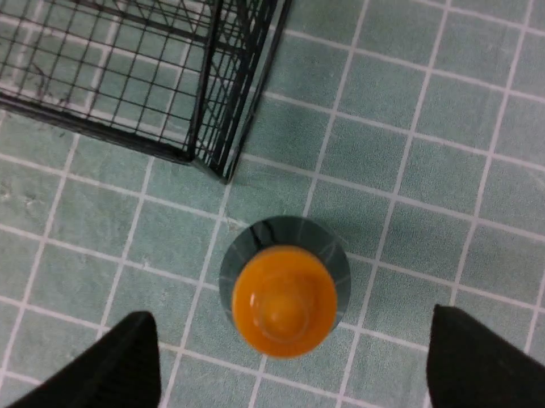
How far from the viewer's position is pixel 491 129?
31.0cm

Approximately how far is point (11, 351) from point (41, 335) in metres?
0.020

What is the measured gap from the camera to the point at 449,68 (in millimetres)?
314

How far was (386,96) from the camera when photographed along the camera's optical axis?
31.3cm

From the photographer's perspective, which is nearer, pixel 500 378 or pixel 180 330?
pixel 500 378

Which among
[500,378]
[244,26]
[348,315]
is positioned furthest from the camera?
[348,315]

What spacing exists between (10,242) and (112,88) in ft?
0.361

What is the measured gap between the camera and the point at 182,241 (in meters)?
0.307

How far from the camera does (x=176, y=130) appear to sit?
31.2cm

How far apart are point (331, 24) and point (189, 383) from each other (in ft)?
0.760

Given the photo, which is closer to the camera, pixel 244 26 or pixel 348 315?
pixel 244 26

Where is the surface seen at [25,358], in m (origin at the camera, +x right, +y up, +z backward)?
(-0.144, -0.091, -0.303)

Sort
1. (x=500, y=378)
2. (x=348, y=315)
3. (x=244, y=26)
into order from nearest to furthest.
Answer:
(x=500, y=378) < (x=244, y=26) < (x=348, y=315)

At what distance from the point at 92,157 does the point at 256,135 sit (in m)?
0.099

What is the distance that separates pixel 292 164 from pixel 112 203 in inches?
4.33

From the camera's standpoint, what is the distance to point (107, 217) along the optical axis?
0.308 m

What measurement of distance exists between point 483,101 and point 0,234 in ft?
0.982

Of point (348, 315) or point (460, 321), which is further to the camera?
point (348, 315)

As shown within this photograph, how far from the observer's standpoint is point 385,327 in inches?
11.84

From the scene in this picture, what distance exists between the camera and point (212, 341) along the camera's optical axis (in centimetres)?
30.1

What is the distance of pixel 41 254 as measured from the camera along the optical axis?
12.09 inches

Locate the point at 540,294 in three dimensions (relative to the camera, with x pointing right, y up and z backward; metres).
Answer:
(0.157, -0.053, -0.301)

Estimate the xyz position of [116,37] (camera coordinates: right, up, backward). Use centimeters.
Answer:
(-9.5, 10.2, -31.8)
